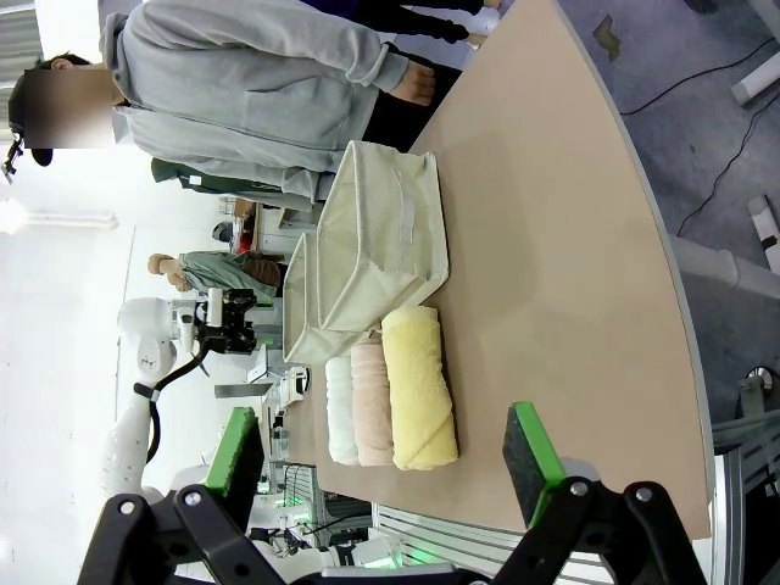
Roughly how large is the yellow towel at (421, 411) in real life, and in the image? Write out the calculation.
Physical span ≈ 21.1 cm
Opposite edges: (412, 307), (427, 468)
Apparent span = √((427 - 412)² + (468 - 307)²) = 162 px
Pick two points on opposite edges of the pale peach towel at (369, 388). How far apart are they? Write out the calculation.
Physical span ≈ 20.4 cm
Opposite edges: (367, 342), (374, 464)
Apparent span = √((374 - 367)² + (464 - 342)²) = 122 px
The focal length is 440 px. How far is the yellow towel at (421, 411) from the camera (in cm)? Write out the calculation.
Distance from the camera = focal length × physical span / apparent span = 440 × 21.1 / 162 = 57.3 cm
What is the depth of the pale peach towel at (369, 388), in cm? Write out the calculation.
Distance from the camera = focal length × physical span / apparent span = 440 × 20.4 / 122 = 73.6 cm
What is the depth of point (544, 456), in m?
0.104
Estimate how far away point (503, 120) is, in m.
0.491
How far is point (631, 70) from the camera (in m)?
1.174
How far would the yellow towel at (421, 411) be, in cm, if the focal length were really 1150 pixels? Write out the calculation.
Distance from the camera = focal length × physical span / apparent span = 1150 × 21.1 / 162 = 149.8 cm
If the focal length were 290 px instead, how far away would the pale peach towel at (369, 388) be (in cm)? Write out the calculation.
Distance from the camera = focal length × physical span / apparent span = 290 × 20.4 / 122 = 48.5 cm
